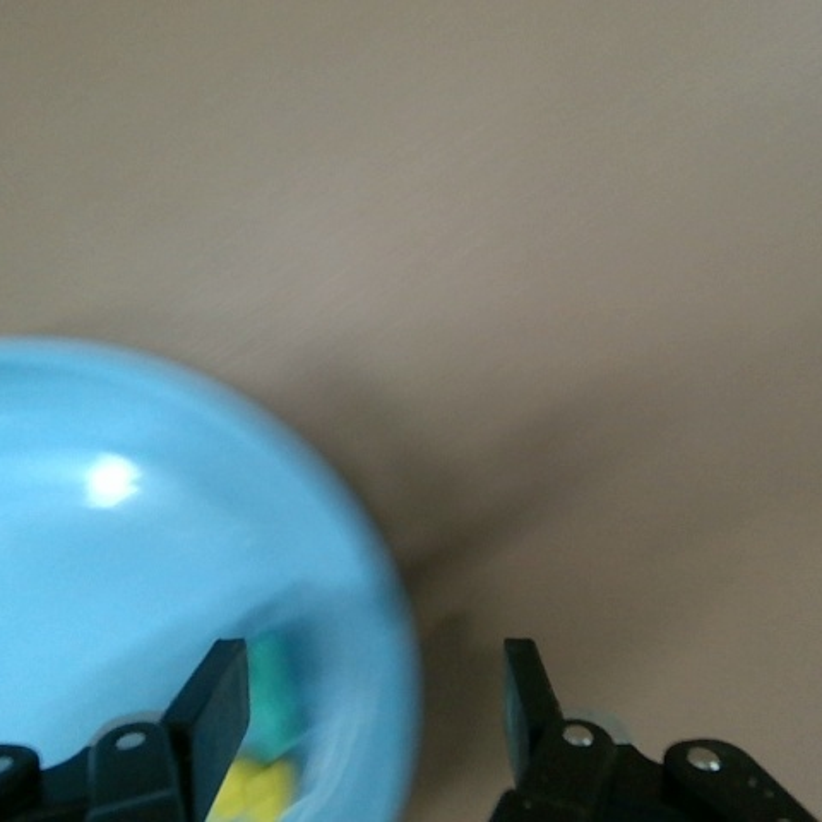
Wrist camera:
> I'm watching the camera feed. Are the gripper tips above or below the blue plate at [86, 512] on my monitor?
below
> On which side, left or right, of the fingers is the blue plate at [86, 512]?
left
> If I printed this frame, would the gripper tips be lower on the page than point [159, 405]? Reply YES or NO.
YES
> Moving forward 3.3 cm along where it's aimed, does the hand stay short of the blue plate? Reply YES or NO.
NO
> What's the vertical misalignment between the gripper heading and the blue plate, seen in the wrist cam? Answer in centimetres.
up: 3.5 cm
